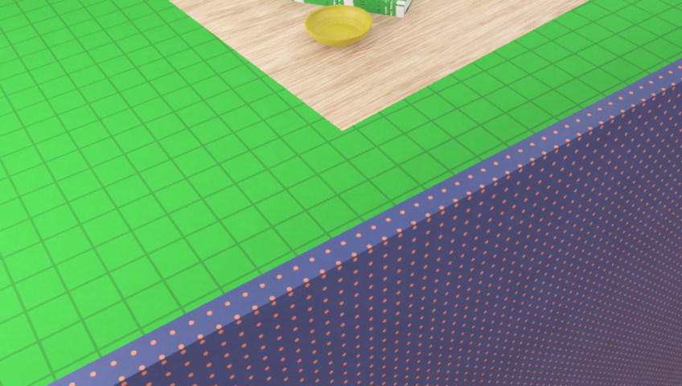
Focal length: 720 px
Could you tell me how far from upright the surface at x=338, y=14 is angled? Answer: Approximately 39°
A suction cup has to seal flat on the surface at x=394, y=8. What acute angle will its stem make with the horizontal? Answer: Approximately 1°
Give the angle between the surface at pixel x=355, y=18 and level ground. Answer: Approximately 47°
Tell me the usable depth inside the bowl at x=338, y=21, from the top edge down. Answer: Approximately 0.7 in
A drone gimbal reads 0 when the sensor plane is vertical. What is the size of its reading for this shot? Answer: Approximately 43°
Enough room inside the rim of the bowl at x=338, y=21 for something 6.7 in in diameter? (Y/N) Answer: N
